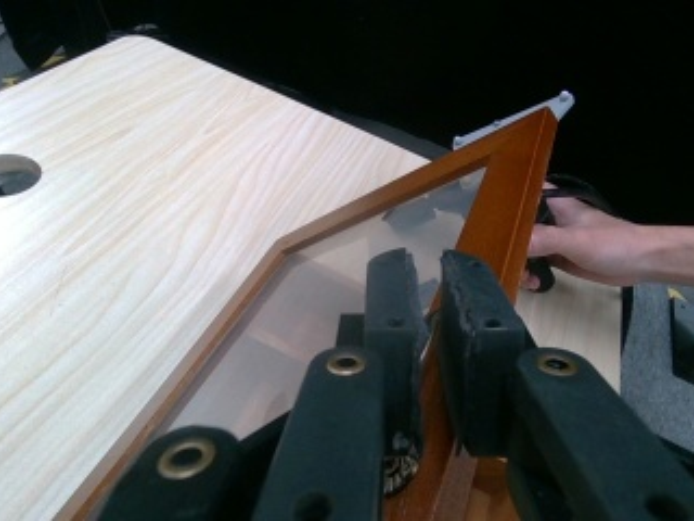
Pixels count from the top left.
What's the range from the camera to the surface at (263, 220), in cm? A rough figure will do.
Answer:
41 centimetres
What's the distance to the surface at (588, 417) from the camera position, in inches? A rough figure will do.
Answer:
2 inches
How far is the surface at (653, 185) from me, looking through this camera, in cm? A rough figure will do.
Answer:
61 centimetres
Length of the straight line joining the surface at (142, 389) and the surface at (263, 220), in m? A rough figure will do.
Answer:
0.17 metres
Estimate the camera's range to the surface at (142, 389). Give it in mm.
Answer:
298 millimetres
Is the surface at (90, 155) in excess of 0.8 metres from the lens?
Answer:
nope
